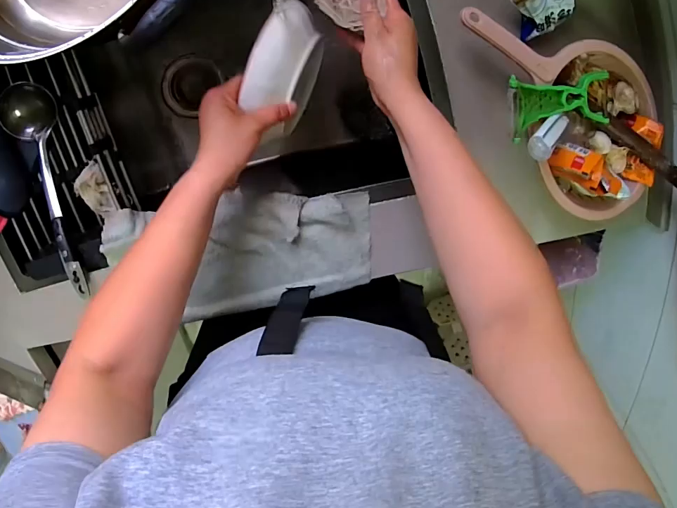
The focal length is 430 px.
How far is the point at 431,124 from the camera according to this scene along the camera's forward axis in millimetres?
374

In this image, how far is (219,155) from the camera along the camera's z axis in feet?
1.295

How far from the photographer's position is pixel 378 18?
1.261 ft

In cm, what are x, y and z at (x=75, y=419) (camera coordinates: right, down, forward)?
(-17.7, 11.4, 24.1)

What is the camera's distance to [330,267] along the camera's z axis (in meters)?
0.569

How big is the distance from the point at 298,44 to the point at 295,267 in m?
0.281

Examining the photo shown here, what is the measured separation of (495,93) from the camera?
0.515 metres

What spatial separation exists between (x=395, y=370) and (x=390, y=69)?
269 millimetres

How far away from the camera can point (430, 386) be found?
0.256 m

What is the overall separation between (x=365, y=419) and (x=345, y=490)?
47 mm

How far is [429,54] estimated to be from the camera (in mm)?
472

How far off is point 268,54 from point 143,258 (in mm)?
242

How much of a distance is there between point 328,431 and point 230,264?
0.360 meters

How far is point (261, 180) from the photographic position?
0.693m

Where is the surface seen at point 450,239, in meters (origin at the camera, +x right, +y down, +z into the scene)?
(0.098, -0.014, 0.369)

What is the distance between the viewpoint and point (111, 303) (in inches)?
13.01

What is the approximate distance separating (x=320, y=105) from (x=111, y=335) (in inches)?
24.67

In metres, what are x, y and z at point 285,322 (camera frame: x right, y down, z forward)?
(-0.048, 0.063, 0.390)
